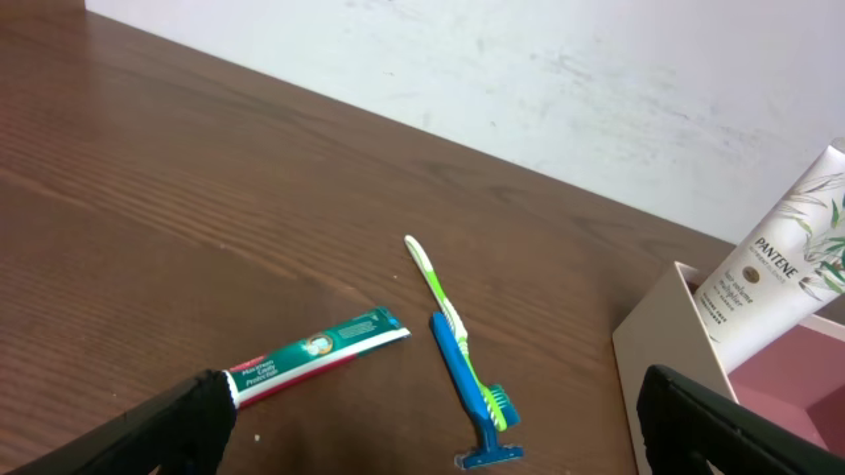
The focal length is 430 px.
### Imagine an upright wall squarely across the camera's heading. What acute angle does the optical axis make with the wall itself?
54 degrees

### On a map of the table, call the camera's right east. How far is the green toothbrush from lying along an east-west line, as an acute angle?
46 degrees

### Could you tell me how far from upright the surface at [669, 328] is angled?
0 degrees

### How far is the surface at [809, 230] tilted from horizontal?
71 degrees

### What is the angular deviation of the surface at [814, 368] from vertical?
1 degree

